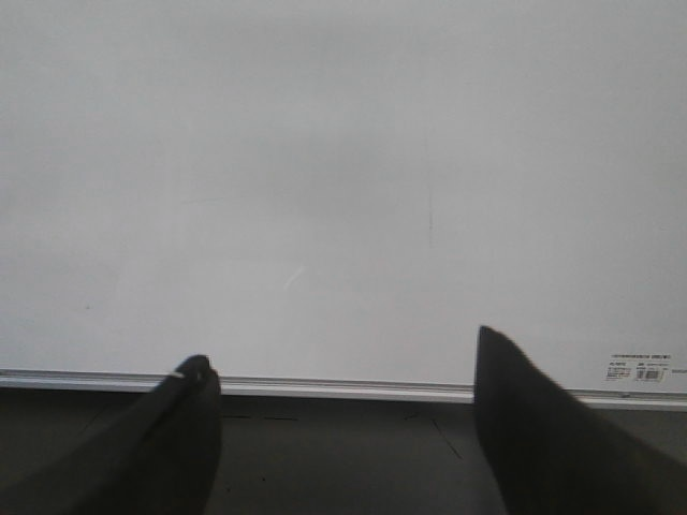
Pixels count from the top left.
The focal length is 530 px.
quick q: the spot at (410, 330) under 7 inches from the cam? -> no
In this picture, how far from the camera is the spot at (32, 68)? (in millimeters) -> 343 millimeters
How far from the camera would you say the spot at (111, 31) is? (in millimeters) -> 333 millimeters
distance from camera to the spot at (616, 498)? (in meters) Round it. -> 0.06 meters
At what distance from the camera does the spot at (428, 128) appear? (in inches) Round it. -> 14 inches
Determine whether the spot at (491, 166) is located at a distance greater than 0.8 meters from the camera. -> no
